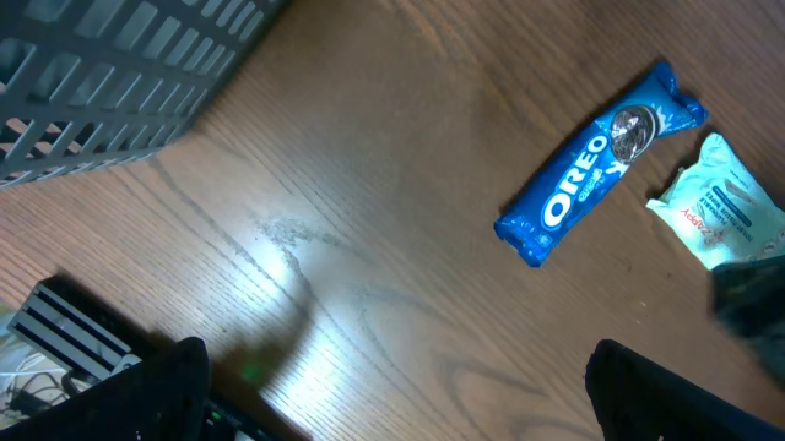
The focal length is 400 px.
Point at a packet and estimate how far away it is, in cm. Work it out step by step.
Location: (715, 207)
Endpoints: (689, 250), (757, 184)
Span in the image = √((757 − 689)² + (250 − 184)²) = 95 px
Actual span ≈ 8.1 cm
Distance from the camera = focal length × actual span / span in the image = 400 × 8.1 / 95 = 34.1 cm
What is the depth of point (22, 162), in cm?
18.9
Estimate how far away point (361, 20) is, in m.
0.341
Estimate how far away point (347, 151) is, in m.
0.359
